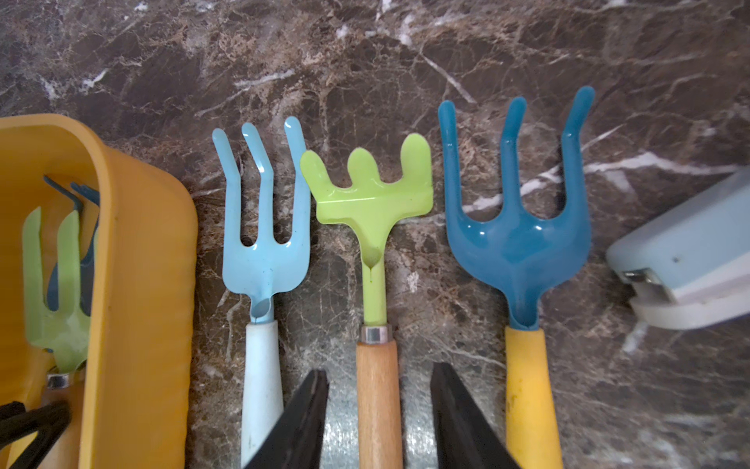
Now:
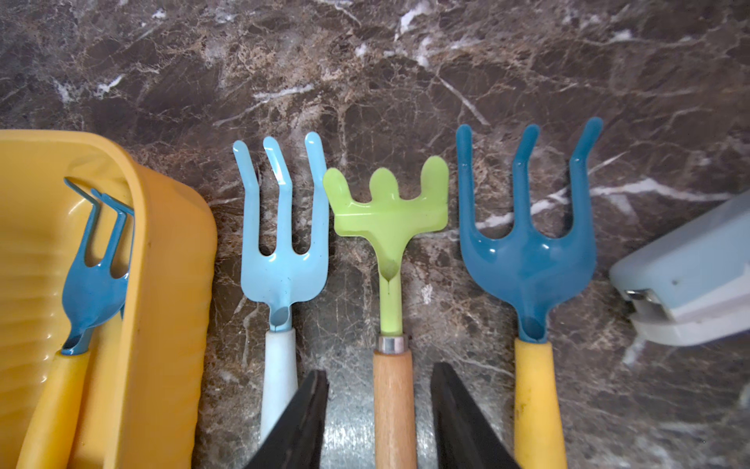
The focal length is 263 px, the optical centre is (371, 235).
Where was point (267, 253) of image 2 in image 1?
[249, 244]
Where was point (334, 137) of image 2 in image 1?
[316, 122]
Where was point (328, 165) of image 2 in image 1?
[308, 150]
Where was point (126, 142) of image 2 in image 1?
[110, 136]
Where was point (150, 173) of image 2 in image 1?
[121, 155]
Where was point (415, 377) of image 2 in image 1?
[402, 369]
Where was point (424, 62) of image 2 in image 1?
[407, 41]
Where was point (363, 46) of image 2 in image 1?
[344, 27]
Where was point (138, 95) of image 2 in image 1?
[122, 89]
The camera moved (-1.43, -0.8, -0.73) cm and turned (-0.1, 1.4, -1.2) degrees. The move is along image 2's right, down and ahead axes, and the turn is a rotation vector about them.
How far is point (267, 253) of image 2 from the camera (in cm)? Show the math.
Same point in image 1: (249, 244)
Lens distortion: small
With the camera's turn undone = (249, 244) rotated by (0.1, -1.4, 1.2) degrees = (241, 241)
Parallax in x = 241 - 267 = -26 px
Pixels from centre = 241 - 371 = -130 px
Depth = (focal length · move right - pixels from centre · move ahead) / parallax = (263 · (-1.43) - (-130) · (-0.73)) / (-26) = (-376.09 - 94.9) / (-26) = -470.99 / (-26) = 18.1 cm
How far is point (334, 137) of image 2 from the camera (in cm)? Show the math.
Same point in image 1: (316, 122)
Lens distortion: small, but non-square pixels can throw off triangulation
Depth ≈ 18.4 cm
